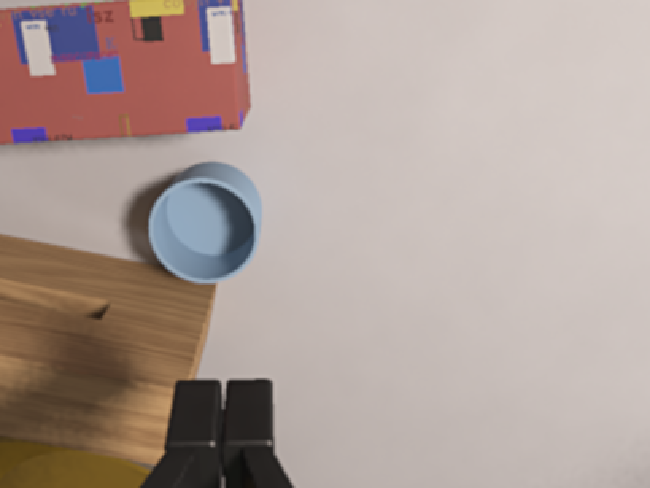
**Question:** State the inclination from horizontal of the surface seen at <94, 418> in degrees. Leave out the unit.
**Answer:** 0

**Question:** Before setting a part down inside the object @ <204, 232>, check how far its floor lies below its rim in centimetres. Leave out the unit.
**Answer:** 3

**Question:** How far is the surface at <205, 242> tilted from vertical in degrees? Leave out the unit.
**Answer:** 90

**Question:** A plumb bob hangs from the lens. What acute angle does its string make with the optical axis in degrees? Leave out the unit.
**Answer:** 20

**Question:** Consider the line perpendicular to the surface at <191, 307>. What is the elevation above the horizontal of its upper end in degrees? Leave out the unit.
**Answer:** 0

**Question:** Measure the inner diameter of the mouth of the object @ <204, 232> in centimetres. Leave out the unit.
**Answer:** 5

